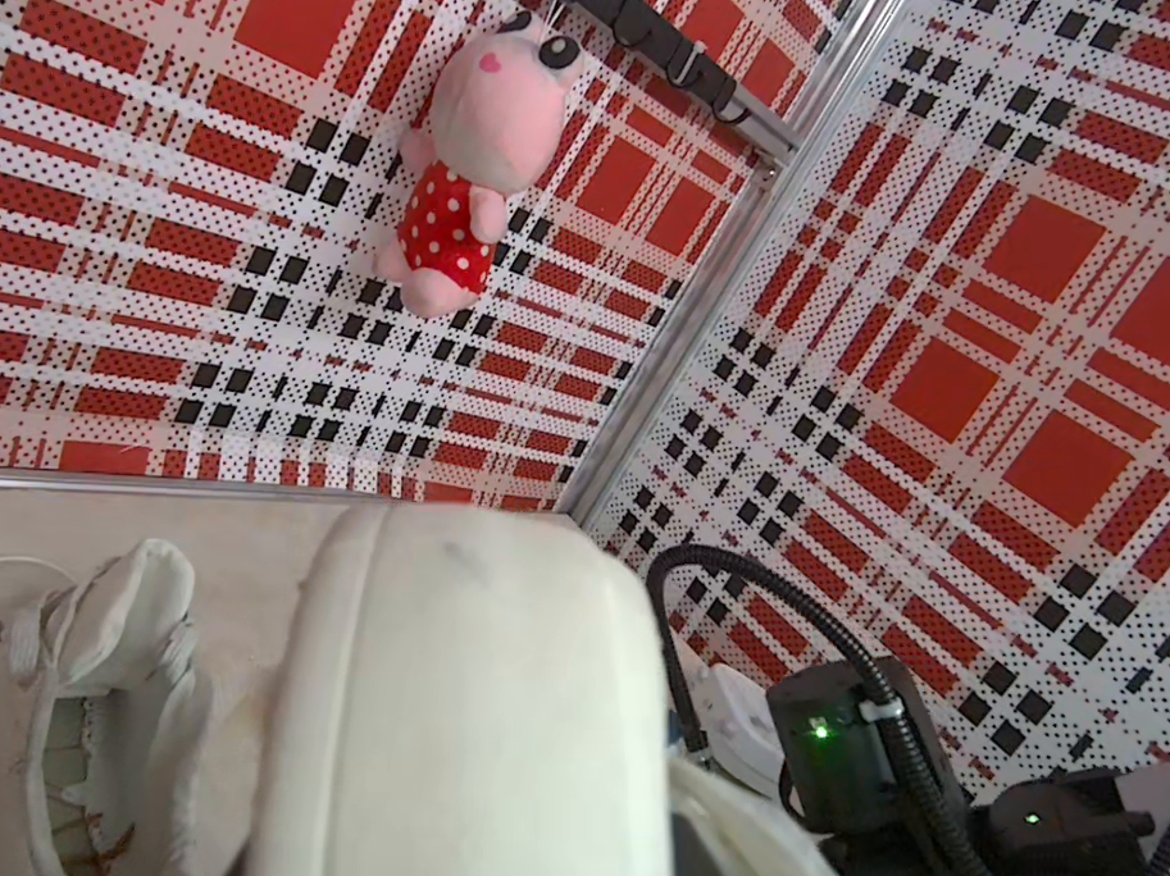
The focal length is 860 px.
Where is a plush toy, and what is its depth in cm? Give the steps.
Pixel: (483, 146)
Edges: (401, 297), (545, 22)
Apparent span = sqrt((545 - 401)**2 + (297 - 22)**2) = 310 px
True span ~ 20.5 cm
Distance from the camera = focal length * true span / apparent span = 860 * 20.5 / 310 = 56.9 cm
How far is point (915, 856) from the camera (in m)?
0.390
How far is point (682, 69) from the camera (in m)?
0.721
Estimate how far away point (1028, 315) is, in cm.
76.0
